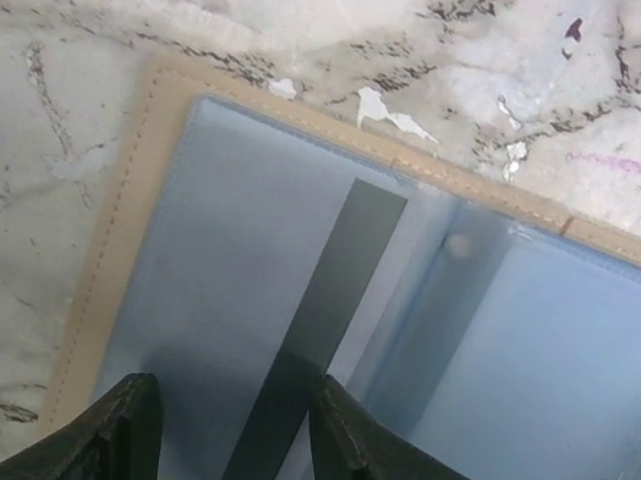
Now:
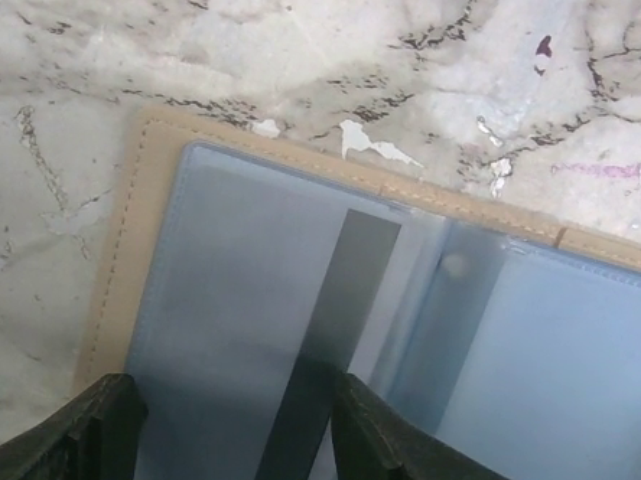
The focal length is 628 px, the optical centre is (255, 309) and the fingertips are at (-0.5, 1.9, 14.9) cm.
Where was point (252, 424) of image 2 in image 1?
[239, 391]
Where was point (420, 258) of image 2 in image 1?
[424, 236]
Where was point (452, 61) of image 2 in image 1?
[479, 36]
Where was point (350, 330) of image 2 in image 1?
[346, 303]
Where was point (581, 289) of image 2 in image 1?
[582, 280]
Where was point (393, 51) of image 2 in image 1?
[420, 19]
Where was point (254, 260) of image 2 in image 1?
[256, 222]
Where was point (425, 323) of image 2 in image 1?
[422, 303]
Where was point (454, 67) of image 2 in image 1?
[480, 42]
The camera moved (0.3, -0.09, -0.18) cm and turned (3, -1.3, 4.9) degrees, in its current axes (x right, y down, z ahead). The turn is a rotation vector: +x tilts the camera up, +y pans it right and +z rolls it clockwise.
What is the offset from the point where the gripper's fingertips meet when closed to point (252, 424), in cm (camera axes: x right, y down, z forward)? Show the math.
Match in image 1: (239, 391)
Lens distortion: small, but there's too little parallax to triangulate reliably
Estimated depth ≈ 15.9 cm
Right of the camera = (x - centre x) × depth / focal length = (252 - 255) × 15.9 / 628 = -0.1 cm
Down from the camera = (y - centre y) × depth / focal length = (424 - 309) × 15.9 / 628 = 2.9 cm
From the fingertips = (right, down, depth) - fingertips = (-0.1, 2.9, 15.9) - (-0.5, 1.9, 14.9) = (0.4, 1.0, 1.0) cm
Would closing now pinch that exact spot? maybe
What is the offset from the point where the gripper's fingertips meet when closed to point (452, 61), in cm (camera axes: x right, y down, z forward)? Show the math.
Match in image 1: (479, 36)
Lens distortion: small
Corrected for the turn = (479, 36) rotated by (-3, 1.3, -4.9) degrees = (468, 54)
Parallax in x = 468 - 452 = 16 px
Pixels from centre = 468 - 255 = 213 px
Depth = (focal length × move right - pixels from centre × move ahead) / parallax = (628 × 0.3 - 213 × (-0.18)) / 16 = (188.4 - (-38.34)) / 16 = 226.74 / 16 = 14.2 cm
Right of the camera = (x - centre x) × depth / focal length = (452 - 255) × 14.2 / 628 = 4.5 cm
Down from the camera = (y - centre y) × depth / focal length = (61 - 309) × 14.2 / 628 = -5.6 cm
From the fingertips = (right, down, depth) - fingertips = (4.5, -5.6, 14.2) - (-0.5, 1.9, 14.9) = (5.0, -7.5, -0.7) cm
Would closing now pinch that exact spot? no
